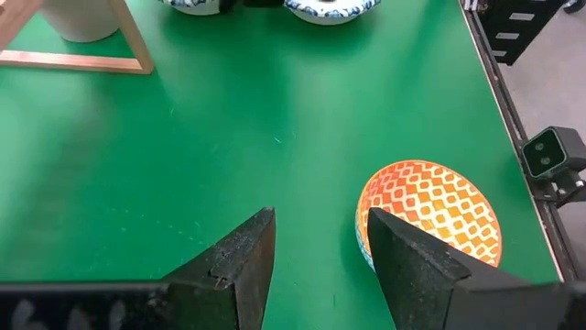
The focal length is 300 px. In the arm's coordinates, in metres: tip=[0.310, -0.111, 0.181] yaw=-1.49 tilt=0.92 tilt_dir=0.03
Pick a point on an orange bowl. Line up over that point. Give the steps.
Orange bowl: pixel (416, 188)
Where the gripper would land: (295, 301)
Offset right in the image ≈ 0.112 m
Offset up in the image ≈ 0.092 m
Image right, in the arm's axes = (cos(yaw), sin(yaw)) = (cos(-1.49), sin(-1.49)) = (0.081, -0.997)
Image up, in the arm's axes = (-sin(yaw), cos(yaw)) = (0.997, 0.081)
Move = offset right * image right + offset up * image up = 0.112 * (0.081, -0.997) + 0.092 * (0.997, 0.081) = (0.101, -0.104) m
Goal = tip + move = (0.310, -0.111) + (0.101, -0.104) = (0.411, -0.215) m
Length of the move = sqrt(0.101^2 + (-0.104)^2) = 0.145 m
Lined up before the move (within 0.02 m)? 0.145 >= 0.02, so no
